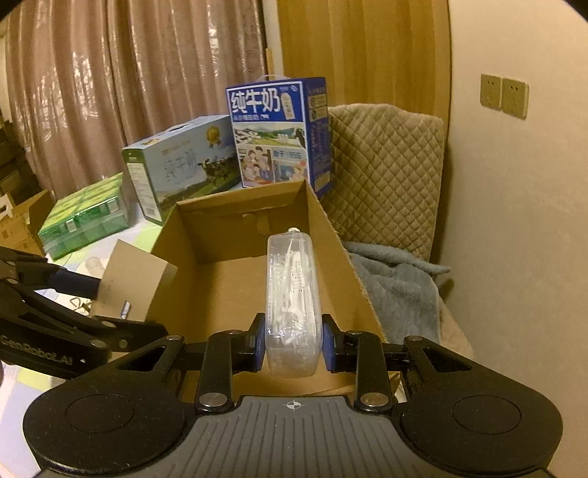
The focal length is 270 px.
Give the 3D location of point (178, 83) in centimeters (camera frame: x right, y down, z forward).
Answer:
(-64.0, -94.5, 120.6)

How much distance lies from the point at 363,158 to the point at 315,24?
0.39 metres

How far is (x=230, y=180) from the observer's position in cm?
73.7

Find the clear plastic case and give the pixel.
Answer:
(291, 294)

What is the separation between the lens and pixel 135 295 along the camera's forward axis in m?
0.16

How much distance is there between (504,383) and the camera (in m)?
0.05

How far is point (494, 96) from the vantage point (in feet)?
1.54

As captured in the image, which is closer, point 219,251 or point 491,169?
point 219,251

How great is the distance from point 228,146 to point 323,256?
1.549 ft

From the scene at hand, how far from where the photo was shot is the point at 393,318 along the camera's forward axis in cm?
64.7

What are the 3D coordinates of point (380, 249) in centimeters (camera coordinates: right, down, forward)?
(26.0, -1.4, 80.1)

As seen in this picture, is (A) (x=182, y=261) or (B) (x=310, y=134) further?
(B) (x=310, y=134)

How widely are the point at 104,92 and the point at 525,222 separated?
1.99m

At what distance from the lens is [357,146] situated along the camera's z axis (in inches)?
26.41

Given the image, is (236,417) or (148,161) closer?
(236,417)

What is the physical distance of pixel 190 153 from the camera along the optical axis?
592mm

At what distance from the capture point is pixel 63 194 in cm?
140.6

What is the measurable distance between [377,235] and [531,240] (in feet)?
1.50
